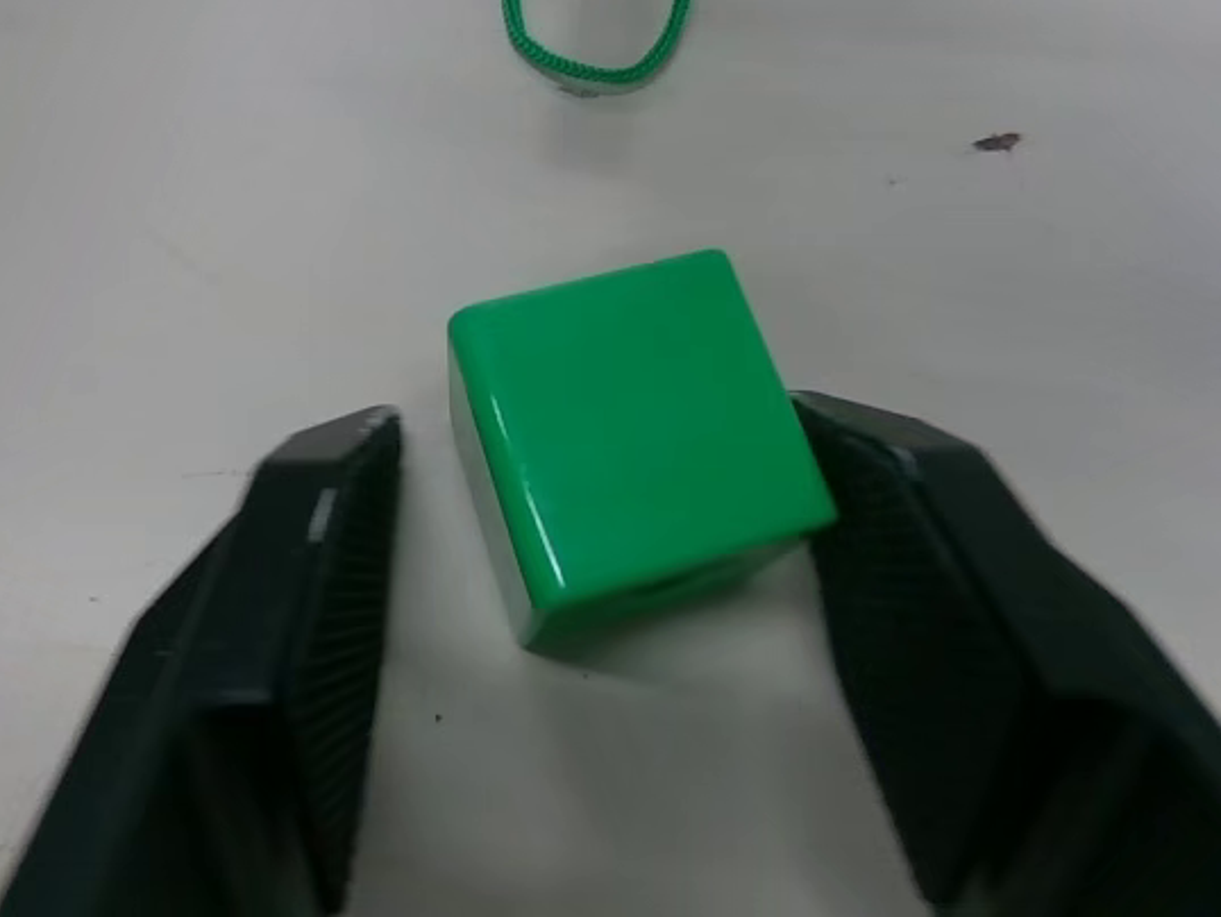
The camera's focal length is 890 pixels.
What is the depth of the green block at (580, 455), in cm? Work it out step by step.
Actual span ≈ 3.2 cm
Endpoints: (474, 500), (776, 375)
Span in the image = sqrt((776 - 474)^2 + (500 - 375)^2) = 327 px
Depth = focal length * actual span / span in the image = 890 * 3.2 / 327 = 8.7 cm
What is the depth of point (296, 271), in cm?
11.3
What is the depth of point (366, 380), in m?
0.11
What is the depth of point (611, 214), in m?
0.12
